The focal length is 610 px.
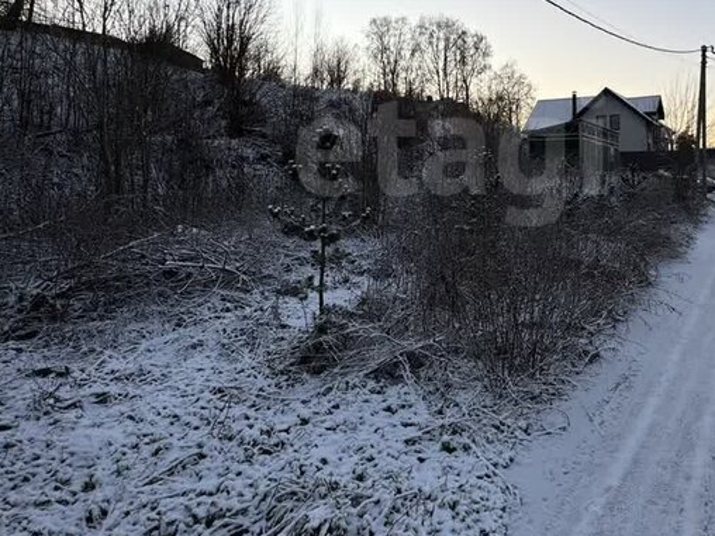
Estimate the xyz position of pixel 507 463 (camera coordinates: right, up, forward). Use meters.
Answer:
(1.02, -1.28, 4.06)

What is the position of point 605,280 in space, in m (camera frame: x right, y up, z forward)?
(3.16, -0.15, 7.35)

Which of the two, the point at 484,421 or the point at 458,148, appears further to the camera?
the point at 458,148

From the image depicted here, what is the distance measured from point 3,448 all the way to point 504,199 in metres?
5.37

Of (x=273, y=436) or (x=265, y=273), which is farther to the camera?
(x=265, y=273)

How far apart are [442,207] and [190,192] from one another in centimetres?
449

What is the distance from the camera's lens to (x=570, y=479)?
12.5 feet

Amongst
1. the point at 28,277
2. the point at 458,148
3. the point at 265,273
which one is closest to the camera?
the point at 28,277

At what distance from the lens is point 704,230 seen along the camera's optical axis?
15572 millimetres

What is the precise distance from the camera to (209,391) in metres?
4.80

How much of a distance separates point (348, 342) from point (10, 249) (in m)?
3.66

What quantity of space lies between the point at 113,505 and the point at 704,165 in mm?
26246

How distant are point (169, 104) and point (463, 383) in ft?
26.9

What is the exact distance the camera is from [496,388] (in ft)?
16.2

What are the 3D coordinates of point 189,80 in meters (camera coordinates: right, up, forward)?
(-3.27, 3.81, 12.62)

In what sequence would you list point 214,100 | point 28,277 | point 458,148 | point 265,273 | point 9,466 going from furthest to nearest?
point 214,100
point 458,148
point 265,273
point 28,277
point 9,466

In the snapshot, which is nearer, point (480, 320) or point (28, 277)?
point (480, 320)

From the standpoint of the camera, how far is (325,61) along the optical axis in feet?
71.3

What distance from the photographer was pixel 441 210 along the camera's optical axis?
301 inches

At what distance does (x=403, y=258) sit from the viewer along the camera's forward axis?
7506 millimetres

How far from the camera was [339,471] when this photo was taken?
12.6 feet

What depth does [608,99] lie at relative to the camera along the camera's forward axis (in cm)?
3945

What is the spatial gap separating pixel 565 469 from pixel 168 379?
299cm
